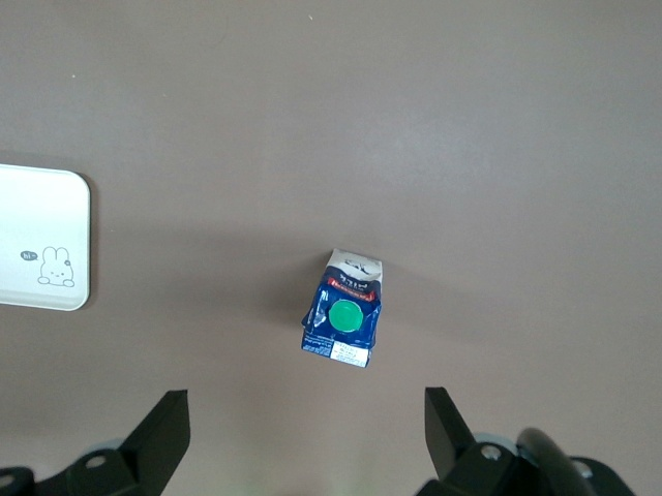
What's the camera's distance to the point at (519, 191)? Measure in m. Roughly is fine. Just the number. 0.58
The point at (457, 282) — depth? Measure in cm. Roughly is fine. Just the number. 60
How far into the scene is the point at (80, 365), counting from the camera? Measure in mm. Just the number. 659
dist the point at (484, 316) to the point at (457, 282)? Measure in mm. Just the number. 68
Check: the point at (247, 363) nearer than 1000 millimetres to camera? Yep
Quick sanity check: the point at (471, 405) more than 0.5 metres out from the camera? Yep
